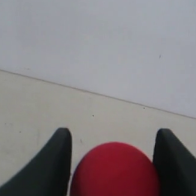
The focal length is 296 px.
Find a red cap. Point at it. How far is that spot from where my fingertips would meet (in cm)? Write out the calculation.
Where the fingertips would meet: at (115, 150), depth: about 12.0 cm
Red cap: at (115, 182), depth: about 9.8 cm
Forward = object depth - fingertip depth = 9.8 - 12.0 = -2.2 cm
Right of the fingertips: about 0.0 cm
Down from the fingertips: about 0.5 cm
Distance = sqrt(forward^2 + right^2 + down^2) = sqrt((-2.2)^2 + 0.0^2 + 0.5^2) = 2.3 cm
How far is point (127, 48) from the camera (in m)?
0.33
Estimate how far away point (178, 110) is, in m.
0.40
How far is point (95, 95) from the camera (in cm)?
40.7
